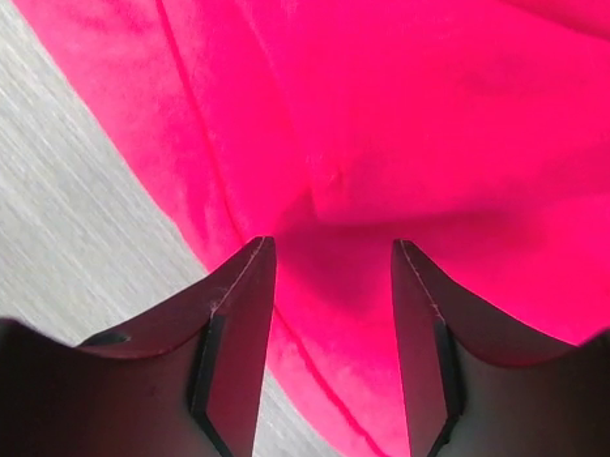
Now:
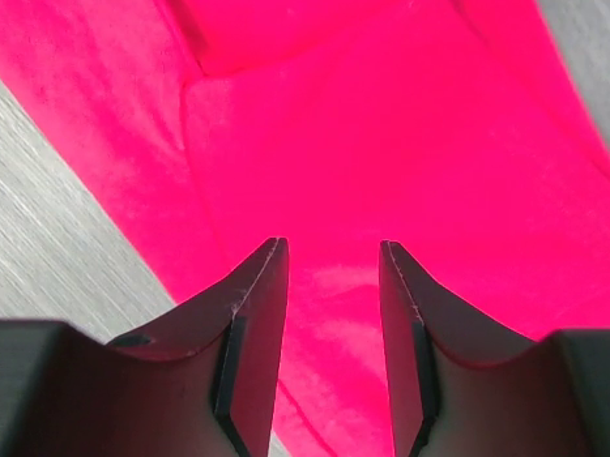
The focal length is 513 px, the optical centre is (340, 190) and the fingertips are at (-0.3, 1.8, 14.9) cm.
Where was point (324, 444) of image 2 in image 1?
[333, 396]
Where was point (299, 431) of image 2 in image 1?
[301, 374]
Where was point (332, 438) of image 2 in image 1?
[345, 389]
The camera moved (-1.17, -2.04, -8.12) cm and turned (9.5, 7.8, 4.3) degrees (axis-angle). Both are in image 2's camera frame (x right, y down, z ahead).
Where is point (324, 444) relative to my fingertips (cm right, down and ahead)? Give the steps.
In image 1: (333, 396)
Lens distortion: small
Corrected for the turn = (333, 396) rotated by (-9.5, -7.8, -4.3) degrees = (279, 508)
Disparity in y = 508 - 444 = 64 px
Pixels from centre = 508 - 190 = 318 px
Depth = (focal length · move down - pixels from centre · move ahead) / disparity = (513 · (-2.04) - 318 · (-8.12)) / 64 = (-1046.52 - (-2582.16)) / 64 = 1535.64 / 64 = 24.0 cm
Right of the camera ≈ -0.7 cm
Down from the camera ≈ 12.1 cm
Offset = (right, down, depth) - fingertips = (-0.7, 12.1, 24.0) - (-0.3, 1.8, 14.9) = (-0.4, 10.3, 9.1) cm
Between the fingers? no
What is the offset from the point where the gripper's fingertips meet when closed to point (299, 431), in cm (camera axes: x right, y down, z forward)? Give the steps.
In image 1: (301, 374)
Lens distortion: small
Corrected for the turn = (301, 374) rotated by (-9.5, -7.8, -4.3) degrees = (242, 487)
Disparity in x = 242 - 299 = -57 px
Pixels from centre = 242 - 340 = -98 px
Depth = (focal length · move right - pixels from centre · move ahead) / disparity = (513 · (-1.17) - (-98) · (-8.12)) / (-57) = (-600.21 - 795.76) / (-57) = -1395.97 / (-57) = 24.5 cm
Right of the camera = (x - centre x) · depth / focal length = (299 - 340) · 24.5 / 513 = -2.0 cm
Down from the camera = (y - centre y) · depth / focal length = (431 - 190) · 24.5 / 513 = 11.5 cm
Offset = (right, down, depth) - fingertips = (-2.0, 11.5, 24.5) - (-0.3, 1.8, 14.9) = (-1.7, 9.7, 9.6) cm
Between the fingers? no
